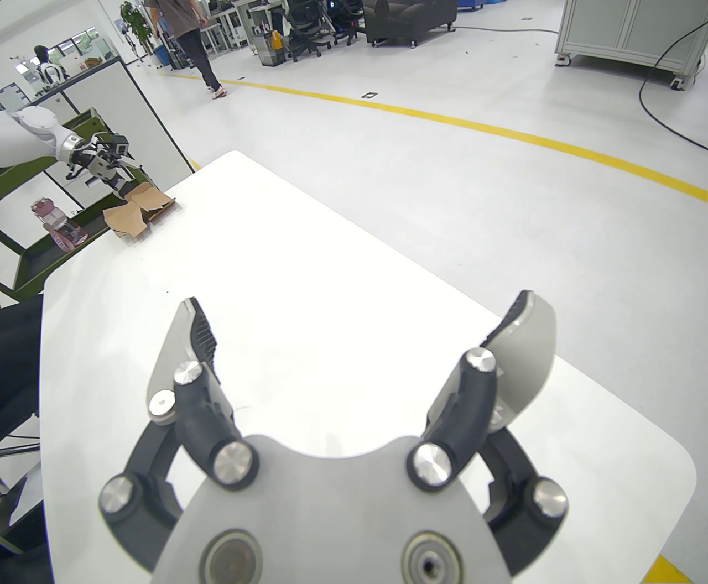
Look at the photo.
Guess how far the carton at column 135, row 213 is from the lens. Use feet. A rough figure will do. Write numbers in words.
Two feet
please estimate depth for point column 217, row 106
Use feet. A rough figure will do. Write numbers in words.
Nine feet
Depth of point column 343, row 135 from the viewer? Use feet. A rough figure will do. Write numbers in words.
Six feet
closest to cam between point column 604, row 194 and point column 286, row 130?
Point column 604, row 194
Is the separation between point column 514, row 146 and the camera under 10 feet? Reply YES or NO.
YES
point column 506, row 418 further from lens than point column 195, row 129
Reply YES or NO.
NO
